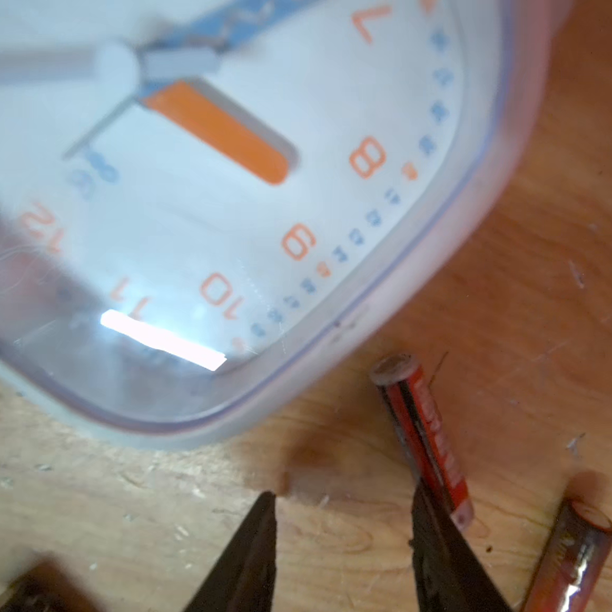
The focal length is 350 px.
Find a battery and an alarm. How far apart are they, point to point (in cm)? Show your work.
Battery: pixel (398, 376), depth: about 8.9 cm
Alarm: pixel (164, 191), depth: about 5.5 cm
Difference in the image plane: about 5.3 cm
Depth difference = 8.9 - 5.5 = 3.4 cm
Total distance = sqrt(difference in the image plane^2 + depth difference^2) = sqrt(5.3^2 + 3.4^2) = 6.3 cm
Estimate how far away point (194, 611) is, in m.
0.06
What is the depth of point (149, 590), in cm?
10.6
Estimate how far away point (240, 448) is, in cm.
9.9
